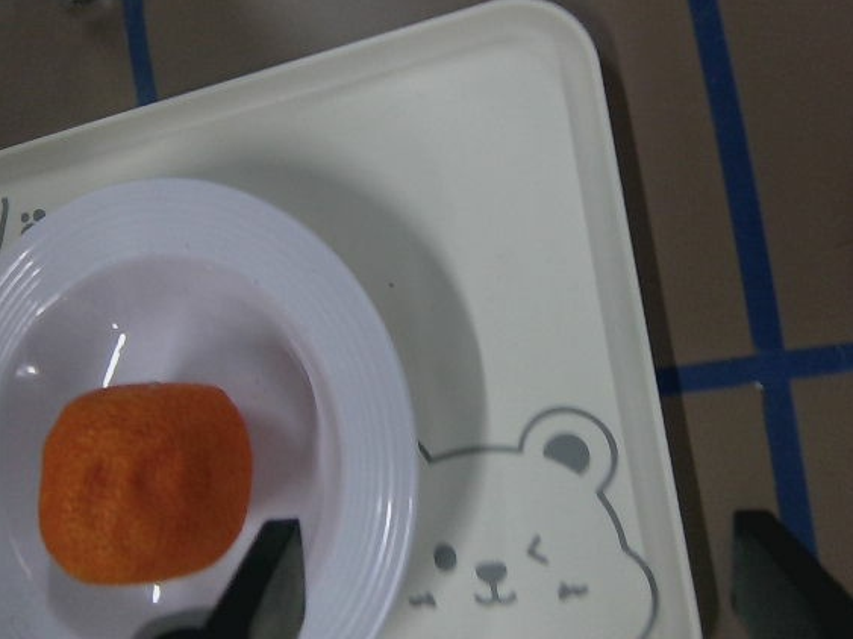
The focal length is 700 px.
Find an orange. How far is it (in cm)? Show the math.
Position in the image: (146, 480)
Opposite edges: (145, 385), (145, 582)
Size in the image = 582 - 385 = 197 px
Real size ≈ 6.3 cm
Depth = focal length × real size / size in the image = 700 × 6.3 / 197 = 22.4 cm
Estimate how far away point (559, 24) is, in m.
0.26
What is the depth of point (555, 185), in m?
0.26
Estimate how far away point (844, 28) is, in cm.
23.9
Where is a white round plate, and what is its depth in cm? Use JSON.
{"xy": [152, 279], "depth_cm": 28.3}
